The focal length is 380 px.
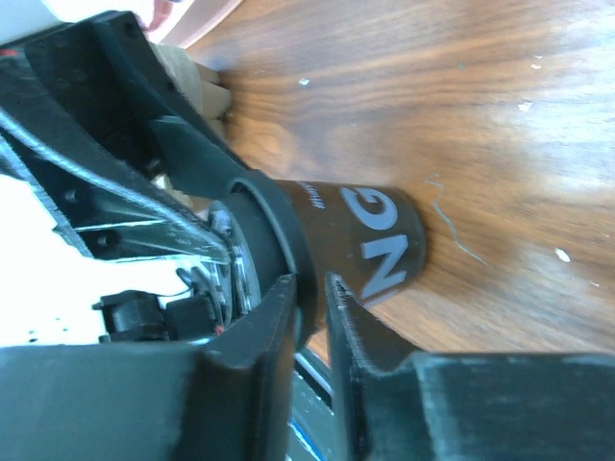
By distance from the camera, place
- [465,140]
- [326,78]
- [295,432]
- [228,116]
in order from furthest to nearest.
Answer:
[228,116] > [295,432] > [326,78] > [465,140]

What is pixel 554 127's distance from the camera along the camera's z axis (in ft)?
0.494

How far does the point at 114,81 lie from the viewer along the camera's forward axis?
0.646 ft

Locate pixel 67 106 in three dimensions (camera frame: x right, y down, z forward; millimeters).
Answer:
(-117, -62, 177)

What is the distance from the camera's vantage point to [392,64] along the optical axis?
214mm

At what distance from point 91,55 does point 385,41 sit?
0.510ft

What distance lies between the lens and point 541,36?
0.149 m

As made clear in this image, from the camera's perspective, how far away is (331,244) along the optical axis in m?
0.158

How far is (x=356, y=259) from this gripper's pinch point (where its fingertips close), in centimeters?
2.7

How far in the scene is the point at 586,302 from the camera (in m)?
0.151

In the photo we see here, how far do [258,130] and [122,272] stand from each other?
0.516m

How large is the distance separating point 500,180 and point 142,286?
2.414 feet

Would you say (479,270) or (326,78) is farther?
(326,78)

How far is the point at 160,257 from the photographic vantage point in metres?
0.193

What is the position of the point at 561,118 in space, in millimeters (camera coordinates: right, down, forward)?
(98, -47, 148)

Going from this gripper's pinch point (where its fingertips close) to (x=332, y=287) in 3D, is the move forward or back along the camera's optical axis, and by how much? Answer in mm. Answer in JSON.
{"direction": "back", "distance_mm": 19}

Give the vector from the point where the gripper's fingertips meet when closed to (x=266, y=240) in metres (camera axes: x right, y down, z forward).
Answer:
(-0.018, -0.016, 0.000)

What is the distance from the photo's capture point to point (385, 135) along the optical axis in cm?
22.8

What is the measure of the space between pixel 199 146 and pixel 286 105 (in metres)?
0.132

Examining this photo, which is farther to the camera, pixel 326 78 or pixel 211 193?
pixel 326 78

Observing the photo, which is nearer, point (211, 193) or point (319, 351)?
point (211, 193)

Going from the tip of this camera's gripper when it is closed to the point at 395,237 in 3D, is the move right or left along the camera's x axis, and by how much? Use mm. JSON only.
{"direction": "right", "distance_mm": 41}

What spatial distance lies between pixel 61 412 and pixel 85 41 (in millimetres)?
205

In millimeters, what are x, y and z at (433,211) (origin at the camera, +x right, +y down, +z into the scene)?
(65, -14, 207)

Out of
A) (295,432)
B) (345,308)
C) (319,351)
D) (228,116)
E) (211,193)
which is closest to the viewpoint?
(345,308)

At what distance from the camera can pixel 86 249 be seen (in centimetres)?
19.2

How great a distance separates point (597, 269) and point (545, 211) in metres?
0.030
